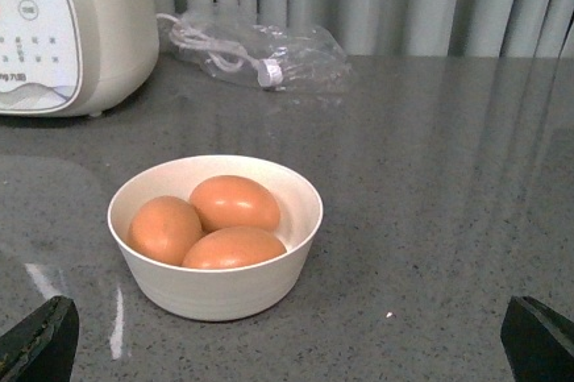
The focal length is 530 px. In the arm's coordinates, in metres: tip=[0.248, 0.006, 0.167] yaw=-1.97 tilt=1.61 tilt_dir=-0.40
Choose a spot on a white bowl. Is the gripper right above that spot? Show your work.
White bowl: at (213, 273)
Going straight down, the gripper lands: below the picture
Gap right in the picture ≈ -0.022 m
Gap up in the picture ≈ 0.119 m
Picture right, in the arm's axes = (cos(yaw), sin(yaw)) = (cos(-1.97), sin(-1.97)) = (-0.389, -0.921)
Picture up, in the arm's axes = (-sin(yaw), cos(yaw)) = (0.921, -0.389)
Move = gap right × picture right + gap up × picture up = -0.022 × (-0.389, -0.921) + 0.119 × (0.921, -0.389) = (0.118, -0.026) m
Goal = tip + move = (0.248, 0.006) + (0.118, -0.026) = (0.366, -0.020) m
Length of the move = √(0.118² + (-0.026)²) = 0.121 m
Lined up (within 0.02 m)? 0.121 ≥ 0.02, so no
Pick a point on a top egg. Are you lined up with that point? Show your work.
Top egg: at (234, 202)
Going straight down, the gripper lands: below the picture
Gap right in the picture ≈ -0.013 m
Gap up in the picture ≈ 0.193 m
Picture right, in the arm's axes = (cos(yaw), sin(yaw)) = (cos(-1.97), sin(-1.97)) = (-0.389, -0.921)
Picture up, in the arm's axes = (-sin(yaw), cos(yaw)) = (0.921, -0.389)
Move = gap right × picture right + gap up × picture up = -0.013 × (-0.389, -0.921) + 0.193 × (0.921, -0.389) = (0.183, -0.063) m
Goal = tip + move = (0.248, 0.006) + (0.183, -0.063) = (0.431, -0.057) m
Length of the move = √(0.183² + (-0.063)²) = 0.194 m
Lined up (within 0.02 m)? 0.194 ≥ 0.02, so no
